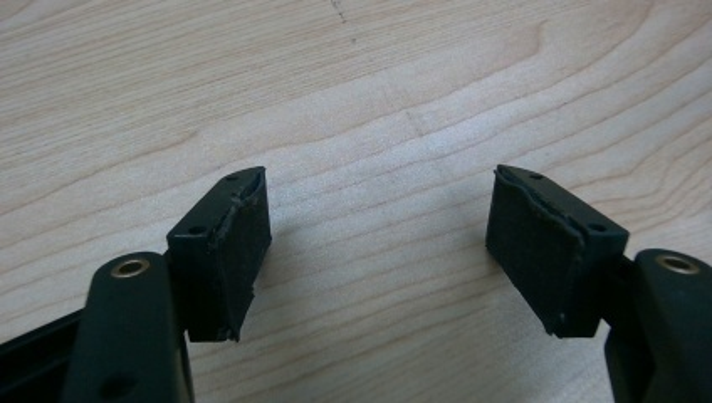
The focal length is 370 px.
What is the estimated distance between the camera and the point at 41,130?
12.4 centimetres

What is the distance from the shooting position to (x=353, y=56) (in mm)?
136

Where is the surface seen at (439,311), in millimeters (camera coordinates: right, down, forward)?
(23, 30, 100)

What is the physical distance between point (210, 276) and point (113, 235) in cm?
6.2

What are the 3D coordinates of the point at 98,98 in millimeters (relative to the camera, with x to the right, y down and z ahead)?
(-92, -37, 129)

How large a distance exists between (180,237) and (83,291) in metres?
0.063

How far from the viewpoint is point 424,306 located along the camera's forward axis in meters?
0.100

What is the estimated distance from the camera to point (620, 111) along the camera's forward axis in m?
0.125

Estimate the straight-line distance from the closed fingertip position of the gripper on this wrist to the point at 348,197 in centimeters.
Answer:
1.0

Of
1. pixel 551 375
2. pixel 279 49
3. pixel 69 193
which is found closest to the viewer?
pixel 551 375

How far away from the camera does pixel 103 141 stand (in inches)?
4.80

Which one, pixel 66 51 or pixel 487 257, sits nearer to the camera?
pixel 487 257

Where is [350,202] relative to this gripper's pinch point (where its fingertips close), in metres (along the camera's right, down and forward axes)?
(-0.007, 0.005, 0.005)

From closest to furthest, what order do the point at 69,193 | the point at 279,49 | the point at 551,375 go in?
the point at 551,375 < the point at 69,193 < the point at 279,49

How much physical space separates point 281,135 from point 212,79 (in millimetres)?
36

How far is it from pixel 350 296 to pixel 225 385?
1.53 inches

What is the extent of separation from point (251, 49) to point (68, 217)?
0.274 feet

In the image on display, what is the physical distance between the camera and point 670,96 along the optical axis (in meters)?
0.128

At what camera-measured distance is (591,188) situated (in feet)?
0.373

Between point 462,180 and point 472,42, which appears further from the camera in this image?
point 472,42

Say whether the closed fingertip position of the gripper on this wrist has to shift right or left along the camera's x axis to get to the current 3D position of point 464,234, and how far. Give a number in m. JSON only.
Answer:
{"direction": "right", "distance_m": 0.027}

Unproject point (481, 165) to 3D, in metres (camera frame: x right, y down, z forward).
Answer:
(0.040, -0.012, 0.117)

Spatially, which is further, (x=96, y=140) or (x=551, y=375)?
(x=96, y=140)

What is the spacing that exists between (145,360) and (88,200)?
0.292 ft

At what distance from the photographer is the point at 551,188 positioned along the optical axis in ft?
0.260

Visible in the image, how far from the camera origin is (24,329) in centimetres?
9.8

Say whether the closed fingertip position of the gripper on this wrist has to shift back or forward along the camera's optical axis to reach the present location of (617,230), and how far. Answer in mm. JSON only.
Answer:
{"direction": "back", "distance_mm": 44}
